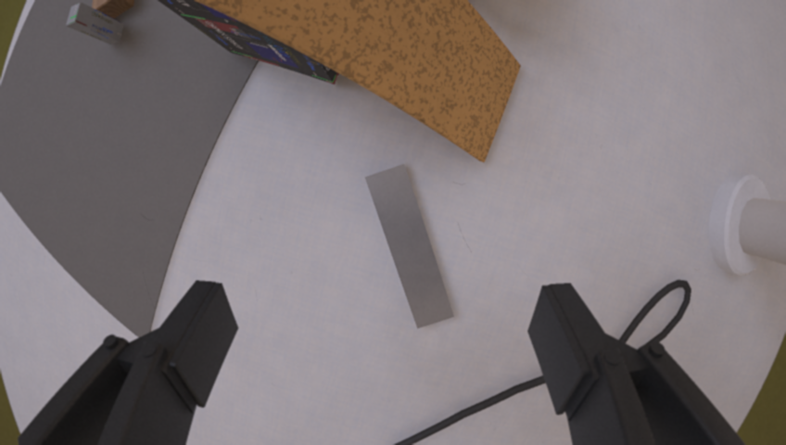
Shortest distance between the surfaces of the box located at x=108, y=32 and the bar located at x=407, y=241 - 24.6 centimetres
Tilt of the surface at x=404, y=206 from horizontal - 0 degrees
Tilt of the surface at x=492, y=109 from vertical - 44 degrees
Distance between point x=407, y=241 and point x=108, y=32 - 29.1 centimetres
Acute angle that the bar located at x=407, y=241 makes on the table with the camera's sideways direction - 71 degrees
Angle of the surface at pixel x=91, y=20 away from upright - 0 degrees
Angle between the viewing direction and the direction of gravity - 7 degrees
